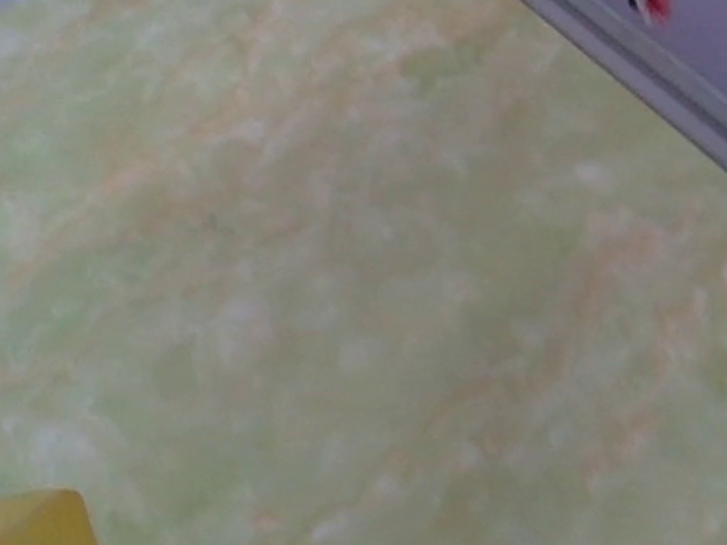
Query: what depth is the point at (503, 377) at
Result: Approximately 27.8 cm.
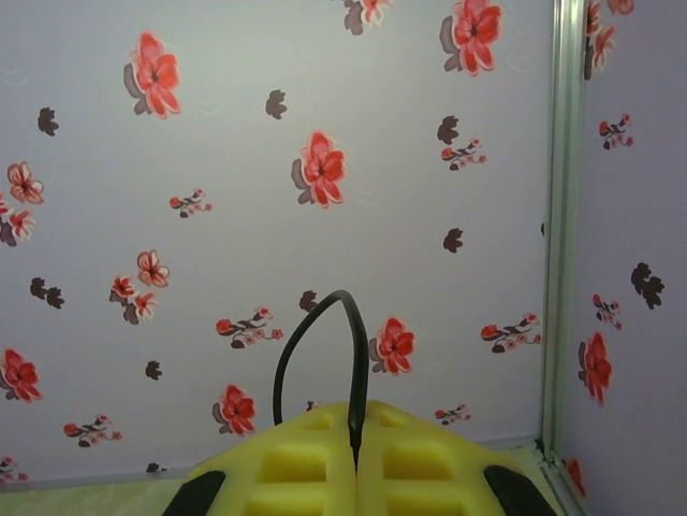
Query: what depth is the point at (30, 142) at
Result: Approximately 65.8 cm.
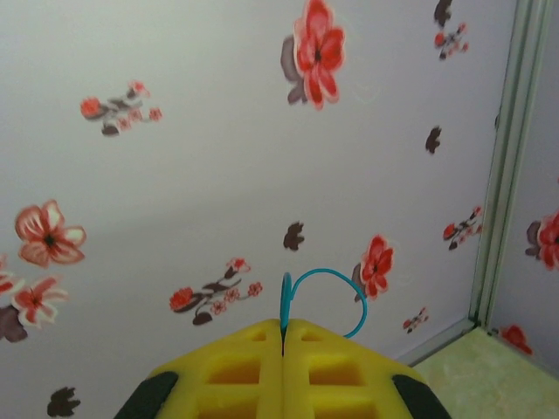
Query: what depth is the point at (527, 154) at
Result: Approximately 58.1 cm.
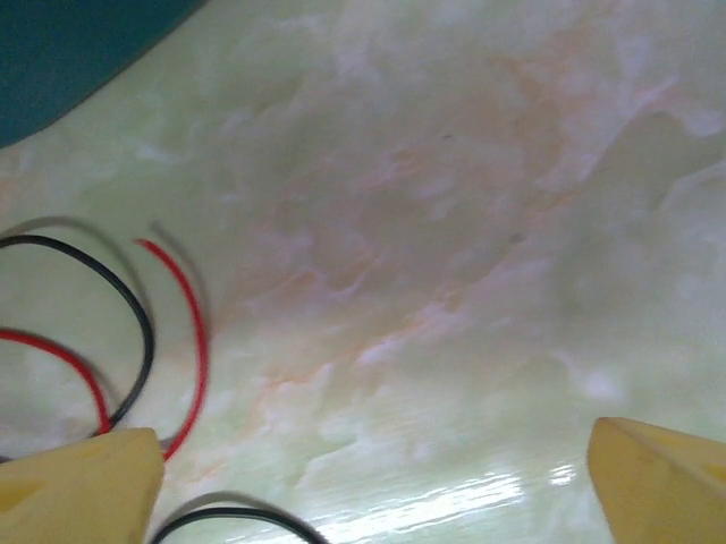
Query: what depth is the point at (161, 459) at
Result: Approximately 9.6 cm.
